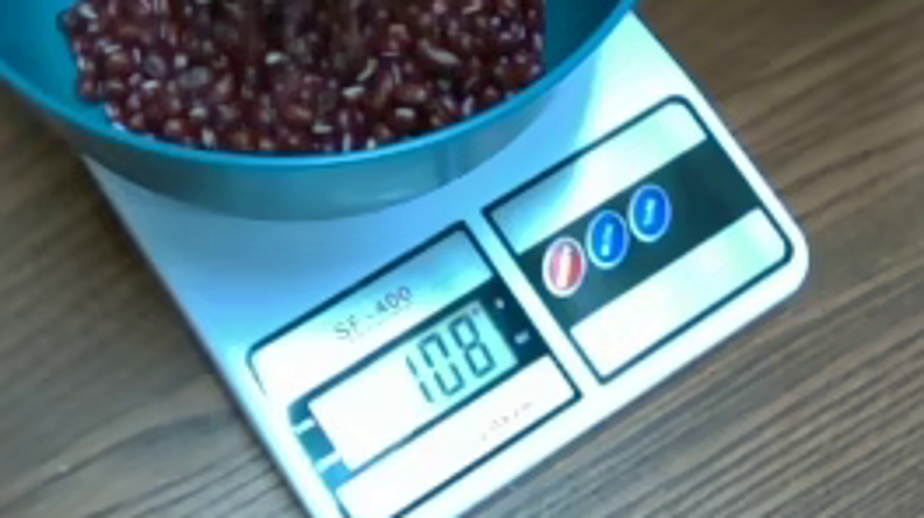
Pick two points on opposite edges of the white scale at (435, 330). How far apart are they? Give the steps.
Physical size ≈ 15.2 cm
Opposite edges: (224, 378), (689, 77)
Size in pixels = √((689 - 224)² + (378 - 77)²) = 554 px
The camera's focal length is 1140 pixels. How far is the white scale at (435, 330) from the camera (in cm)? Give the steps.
Distance = focal length × physical size / size in pixels = 1140 × 15.2 / 554 = 31.3 cm
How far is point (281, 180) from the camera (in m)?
0.23
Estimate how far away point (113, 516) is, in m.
0.29
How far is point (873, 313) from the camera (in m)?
0.32
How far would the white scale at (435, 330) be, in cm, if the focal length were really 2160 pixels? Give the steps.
Distance = focal length × physical size / size in pixels = 2160 × 15.2 / 554 = 59.3 cm
